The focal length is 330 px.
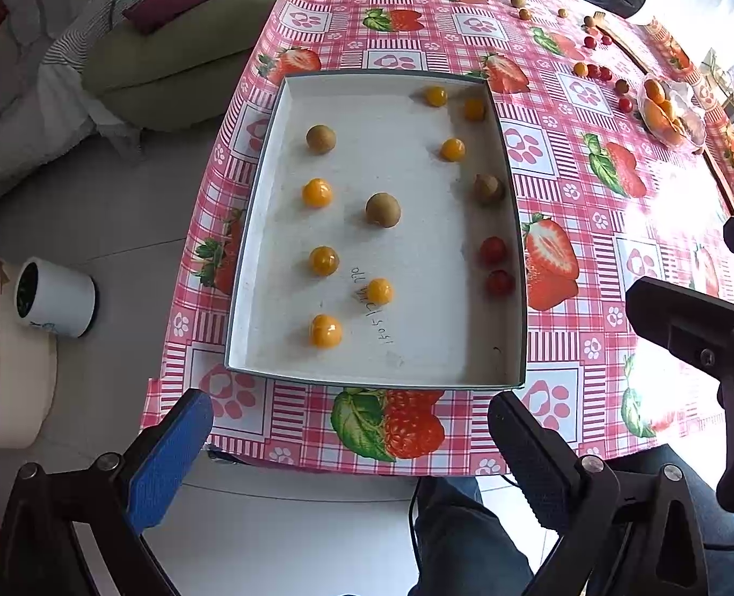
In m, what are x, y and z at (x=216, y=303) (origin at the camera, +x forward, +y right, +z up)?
(0.248, -0.121, -0.004)

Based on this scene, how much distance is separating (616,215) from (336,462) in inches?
13.55

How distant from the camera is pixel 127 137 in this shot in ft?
2.95

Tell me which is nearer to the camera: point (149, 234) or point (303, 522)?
point (303, 522)

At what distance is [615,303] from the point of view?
24.0 cm

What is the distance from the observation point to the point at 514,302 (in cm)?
22.6

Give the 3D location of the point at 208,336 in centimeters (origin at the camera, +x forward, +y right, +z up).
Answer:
(24.1, -12.6, -3.1)

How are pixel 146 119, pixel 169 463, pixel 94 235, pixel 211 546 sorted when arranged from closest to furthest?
pixel 169 463
pixel 211 546
pixel 146 119
pixel 94 235

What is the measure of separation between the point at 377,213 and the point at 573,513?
0.23 meters

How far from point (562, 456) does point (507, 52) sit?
1.509ft

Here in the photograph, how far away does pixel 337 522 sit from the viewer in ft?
2.32

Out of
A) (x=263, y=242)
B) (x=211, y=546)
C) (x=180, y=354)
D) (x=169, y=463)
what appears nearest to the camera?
(x=169, y=463)

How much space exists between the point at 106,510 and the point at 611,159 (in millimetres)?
451

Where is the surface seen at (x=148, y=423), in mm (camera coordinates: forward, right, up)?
(178, -147, -87)

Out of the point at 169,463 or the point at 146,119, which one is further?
the point at 146,119

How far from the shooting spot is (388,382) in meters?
0.23

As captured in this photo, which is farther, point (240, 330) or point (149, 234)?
point (149, 234)

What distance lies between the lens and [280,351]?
0.801ft

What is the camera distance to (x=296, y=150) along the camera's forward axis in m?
0.29

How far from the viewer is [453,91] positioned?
0.29 m

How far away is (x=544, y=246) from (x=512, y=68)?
24.6 cm

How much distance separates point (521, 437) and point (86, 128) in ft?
4.92

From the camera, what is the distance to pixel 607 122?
0.29 metres
